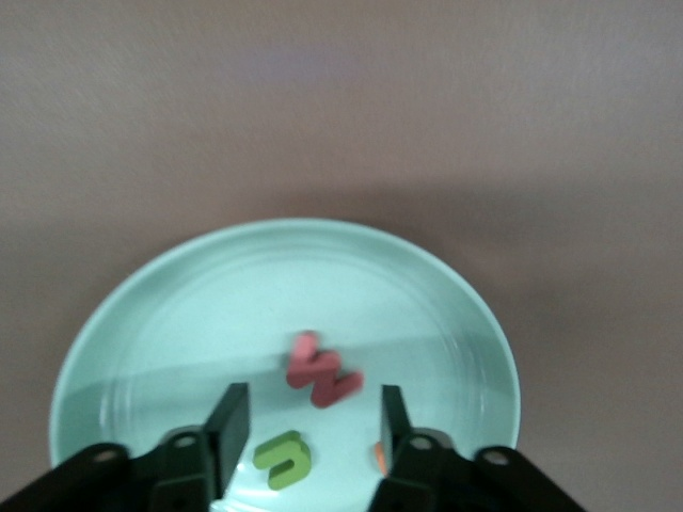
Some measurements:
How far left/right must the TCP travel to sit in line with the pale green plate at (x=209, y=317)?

left: 4.7 centimetres

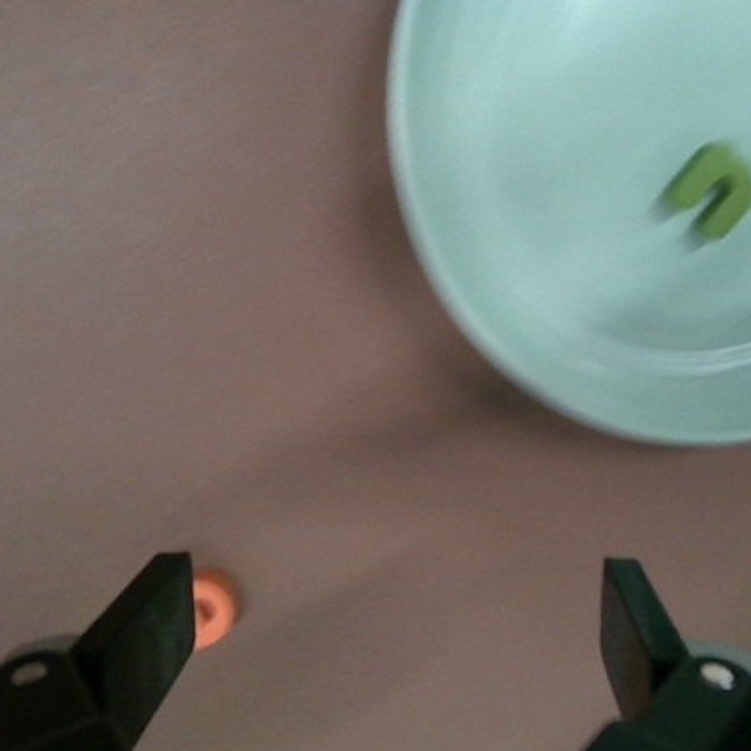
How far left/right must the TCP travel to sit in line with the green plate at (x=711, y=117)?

right: 9.2 centimetres

